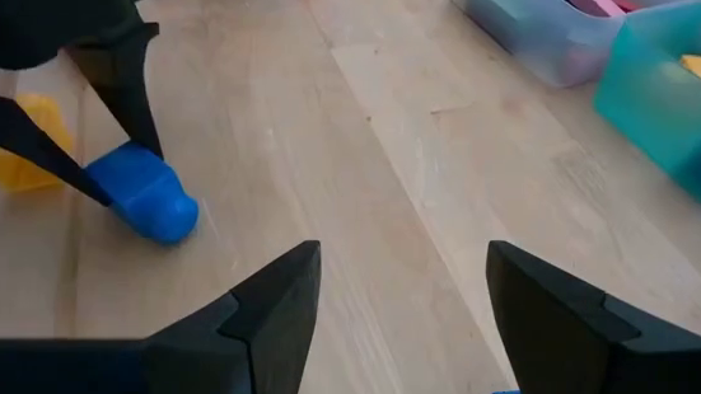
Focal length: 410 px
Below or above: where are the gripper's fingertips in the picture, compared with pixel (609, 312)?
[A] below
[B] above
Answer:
[B] above
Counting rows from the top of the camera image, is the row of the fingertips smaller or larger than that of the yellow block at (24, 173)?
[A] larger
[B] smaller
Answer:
[A] larger
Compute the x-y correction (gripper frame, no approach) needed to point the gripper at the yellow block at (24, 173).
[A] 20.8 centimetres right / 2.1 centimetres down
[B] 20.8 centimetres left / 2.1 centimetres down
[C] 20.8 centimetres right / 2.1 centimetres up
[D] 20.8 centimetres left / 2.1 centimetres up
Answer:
[B] 20.8 centimetres left / 2.1 centimetres down
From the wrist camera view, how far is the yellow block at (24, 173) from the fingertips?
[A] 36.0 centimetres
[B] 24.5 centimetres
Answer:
[B] 24.5 centimetres
